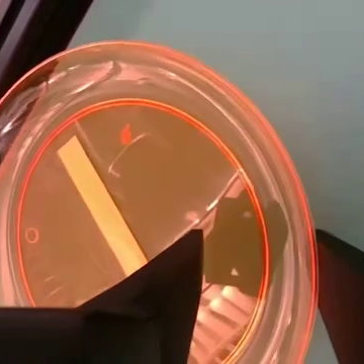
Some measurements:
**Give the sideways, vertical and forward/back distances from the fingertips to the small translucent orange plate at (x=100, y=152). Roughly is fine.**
Left: 0.06 m / up: 0.03 m / forward: 0.02 m

